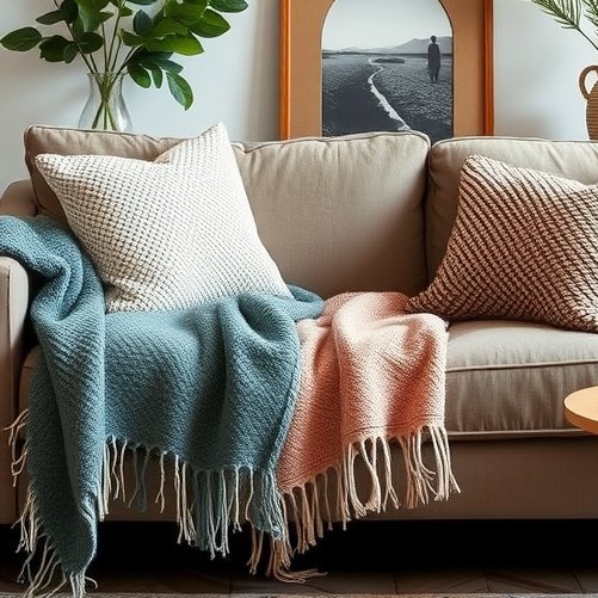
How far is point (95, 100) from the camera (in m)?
3.645
